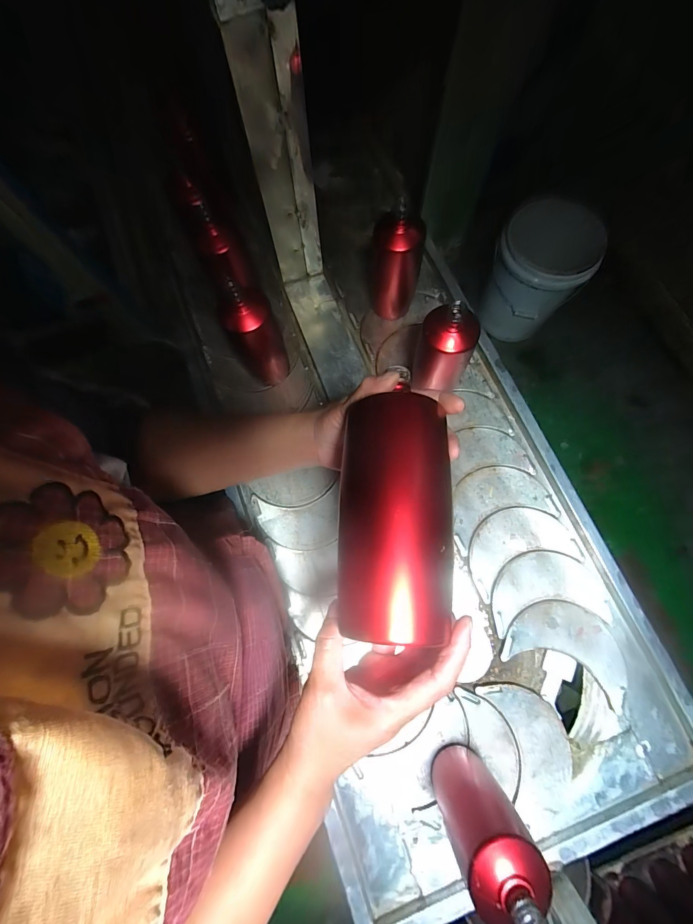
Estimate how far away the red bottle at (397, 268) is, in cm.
60.3
